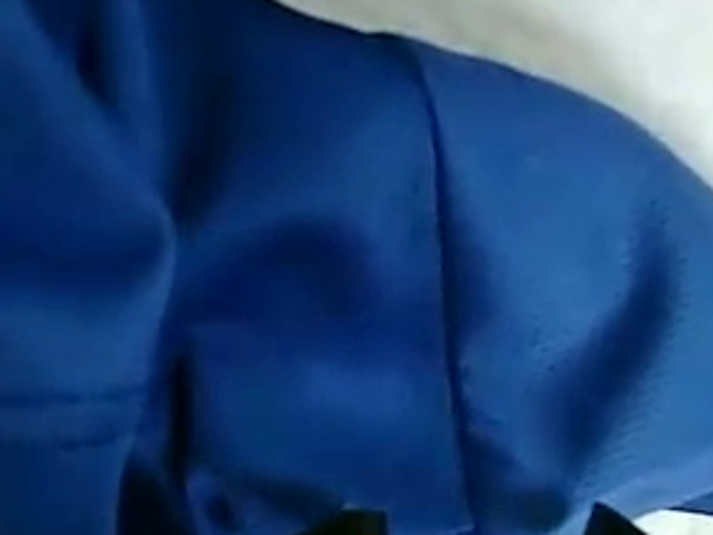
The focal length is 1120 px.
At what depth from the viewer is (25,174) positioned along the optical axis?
104 millimetres

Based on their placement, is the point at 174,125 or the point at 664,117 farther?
the point at 664,117

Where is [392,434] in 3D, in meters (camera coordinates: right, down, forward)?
(0.004, 0.020, 0.130)

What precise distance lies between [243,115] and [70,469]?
0.04 m

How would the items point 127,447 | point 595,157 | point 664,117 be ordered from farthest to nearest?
point 664,117
point 595,157
point 127,447

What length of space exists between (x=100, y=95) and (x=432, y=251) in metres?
0.04

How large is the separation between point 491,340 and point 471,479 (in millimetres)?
17

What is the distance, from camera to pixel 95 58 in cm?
11.4

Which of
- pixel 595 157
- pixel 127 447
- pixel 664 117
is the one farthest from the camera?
pixel 664 117

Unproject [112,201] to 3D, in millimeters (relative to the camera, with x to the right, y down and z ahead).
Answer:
(-23, -6, 108)

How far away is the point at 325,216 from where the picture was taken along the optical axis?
0.396 ft

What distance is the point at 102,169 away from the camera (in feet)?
0.35

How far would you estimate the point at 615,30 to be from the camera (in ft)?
0.48

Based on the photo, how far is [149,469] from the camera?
13.1cm

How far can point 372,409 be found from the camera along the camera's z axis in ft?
0.42

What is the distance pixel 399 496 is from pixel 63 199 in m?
0.05

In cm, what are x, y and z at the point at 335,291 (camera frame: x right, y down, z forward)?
(-0.2, 0.3, 12.5)

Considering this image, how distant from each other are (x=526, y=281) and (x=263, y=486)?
39 millimetres

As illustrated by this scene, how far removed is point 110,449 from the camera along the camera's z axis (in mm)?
107

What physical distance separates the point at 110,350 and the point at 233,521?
0.04m

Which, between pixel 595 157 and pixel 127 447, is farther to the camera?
pixel 595 157

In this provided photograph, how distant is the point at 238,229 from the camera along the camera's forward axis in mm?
119
